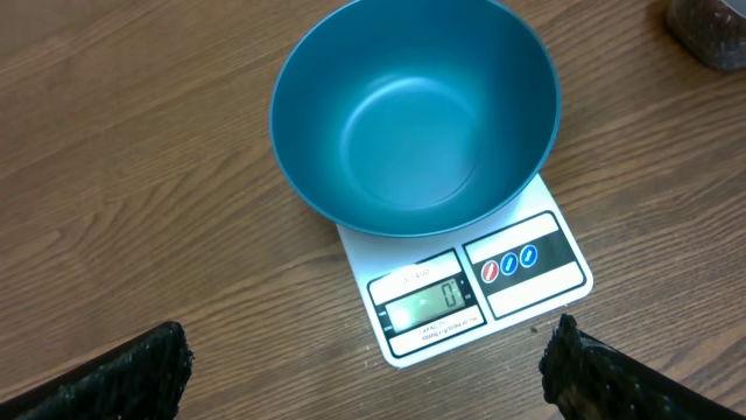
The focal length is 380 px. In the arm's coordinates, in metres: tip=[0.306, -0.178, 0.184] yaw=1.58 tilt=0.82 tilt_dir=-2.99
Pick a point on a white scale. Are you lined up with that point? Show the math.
White scale: pixel (451, 286)
Where the gripper would land, going straight down: (408, 349)
Gap right in the picture ~ 0.031 m
Gap up in the picture ~ 0.043 m
Picture right, in the arm's axes = (cos(yaw), sin(yaw)) = (cos(1.58), sin(1.58)) = (-0.009, 1.000)
Picture up, in the arm's axes = (-sin(yaw), cos(yaw)) = (-1.000, -0.009)
Move = gap right * picture right + gap up * picture up = 0.031 * (-0.009, 1.000) + 0.043 * (-1.000, -0.009) = (-0.043, 0.031) m
New position = tip + move = (0.306, -0.178) + (-0.043, 0.031) = (0.263, -0.147) m
Length of the move = sqrt((-0.043)**2 + 0.031**2) = 0.053 m
Lined up (within 0.02 m)? 0.053 >= 0.02, so no
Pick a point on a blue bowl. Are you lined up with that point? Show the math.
Blue bowl: pixel (417, 98)
Where the gripper would land, going straight down: (408, 349)
Gap right in the picture ~ 0.012 m
Gap up in the picture ~ 0.181 m
Picture right, in the arm's axes = (cos(yaw), sin(yaw)) = (cos(1.58), sin(1.58)) = (-0.009, 1.000)
Picture up, in the arm's axes = (-sin(yaw), cos(yaw)) = (-1.000, -0.009)
Move = gap right * picture right + gap up * picture up = 0.012 * (-0.009, 1.000) + 0.181 * (-1.000, -0.009) = (-0.181, 0.010) m
New position = tip + move = (0.306, -0.178) + (-0.181, 0.010) = (0.125, -0.168) m
Length of the move = sqrt((-0.181)**2 + 0.010**2) = 0.181 m
Lined up (within 0.02 m)? 0.181 >= 0.02, so no
